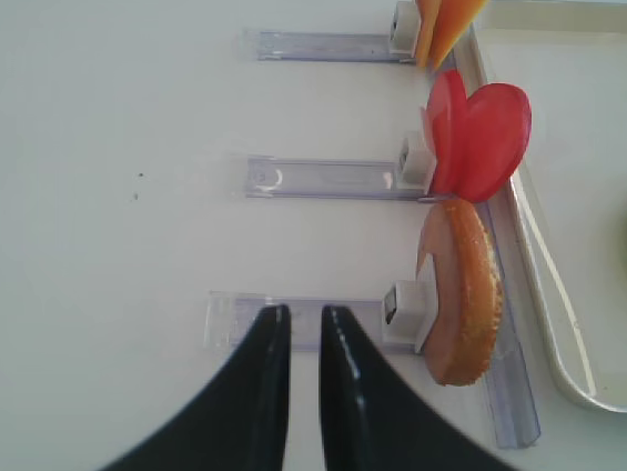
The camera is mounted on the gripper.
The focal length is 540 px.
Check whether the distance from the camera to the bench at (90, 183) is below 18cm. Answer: no
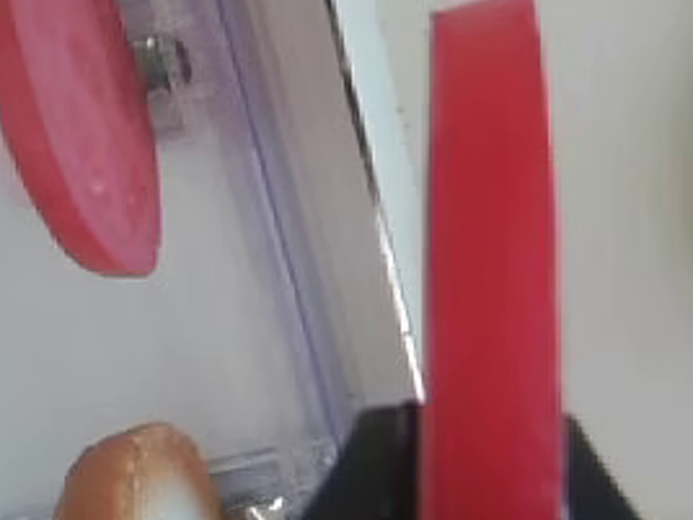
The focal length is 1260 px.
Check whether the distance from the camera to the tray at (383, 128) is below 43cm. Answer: yes
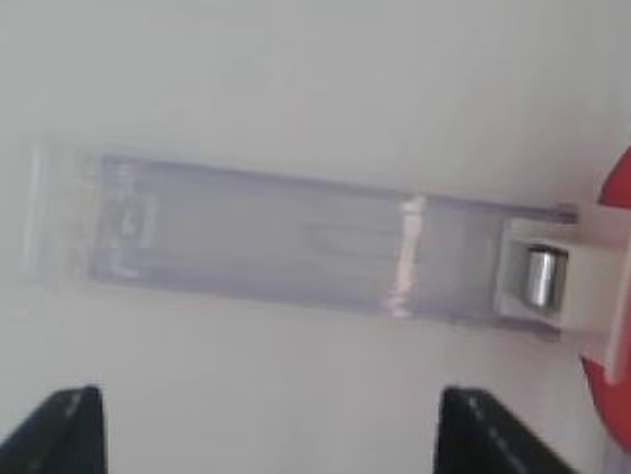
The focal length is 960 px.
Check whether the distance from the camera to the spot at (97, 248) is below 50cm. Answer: yes
